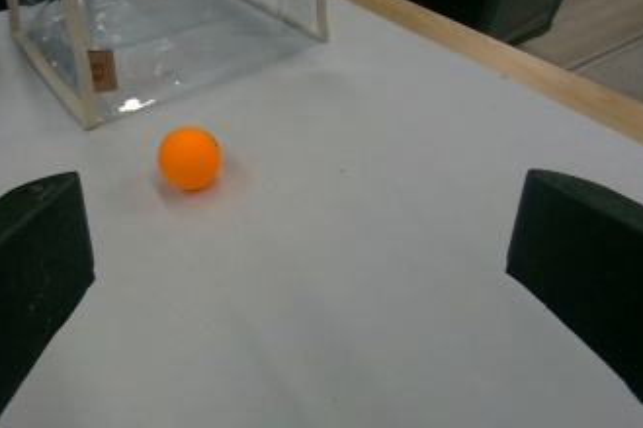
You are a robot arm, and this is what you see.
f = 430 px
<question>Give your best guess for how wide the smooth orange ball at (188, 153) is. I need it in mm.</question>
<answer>It measures about 37 millimetres.</answer>
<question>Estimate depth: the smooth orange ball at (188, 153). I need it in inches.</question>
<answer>About 10.2 inches from the camera.</answer>
